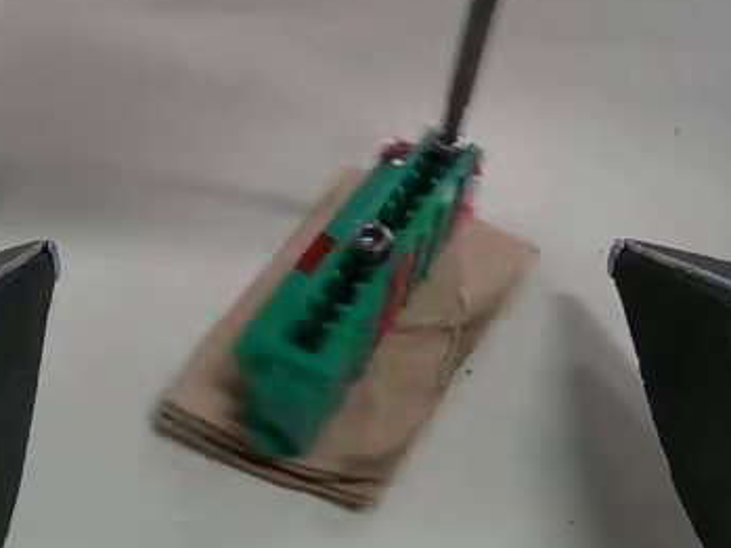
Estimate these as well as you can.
### I'm trying to tell which is farther from the camera, the surface at (558, 272) or the surface at (288, 354).
surface at (558, 272)

### Could you estimate how far the surface at (514, 534) is from the camera (cm)? Number only.
9.2

### what's the gap in depth from the surface at (15, 392) to the surface at (237, 76)
Answer in cm. Number only.
5.5

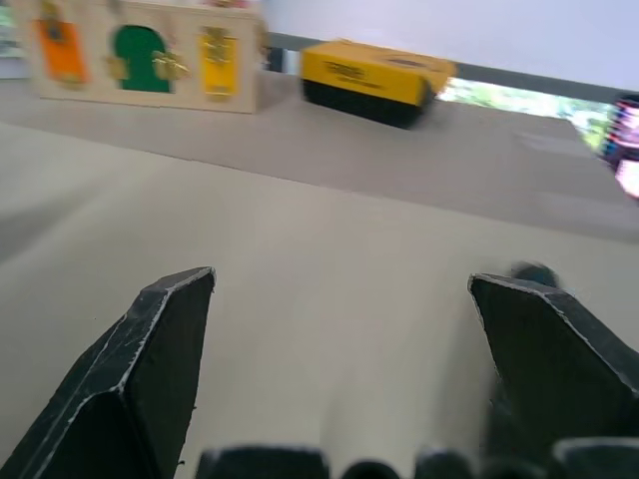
### I'm trying to tell which is farther from the camera, the surface at (72, 213) or the surface at (505, 71).
surface at (505, 71)

### Could you estimate how far the surface at (179, 314) is from the camera (cm)? Number only.
7.7

### what's the gap in depth from the surface at (71, 209) to the surface at (145, 19)
Answer in cm. Number only.
13.8

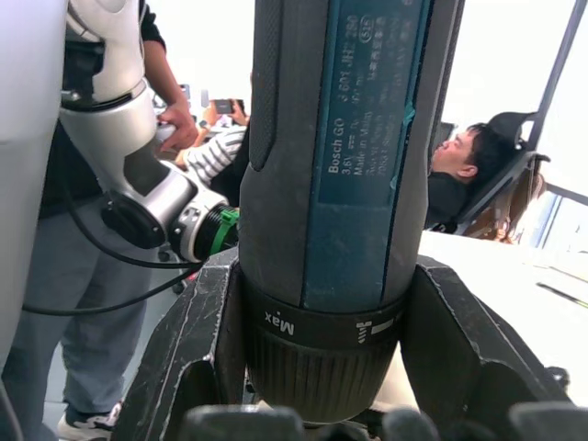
### I'm trying to tell which is farther from the camera, the surface at (132, 214) or the surface at (35, 89).
surface at (132, 214)

### Could you estimate how far the surface at (236, 282) is from the camera (cm)? Number only.
7.7

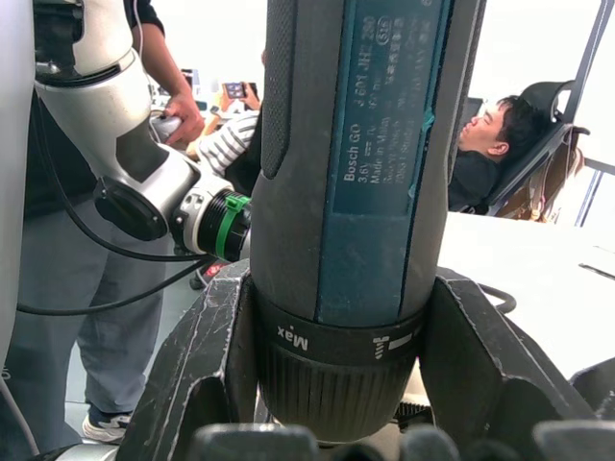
### I'm trying to tell which is farther from the camera, the surface at (298, 158) or the surface at (90, 363).
surface at (90, 363)

### Could you estimate how far the surface at (312, 398) is from the camera (cm)? Number only.
7.8

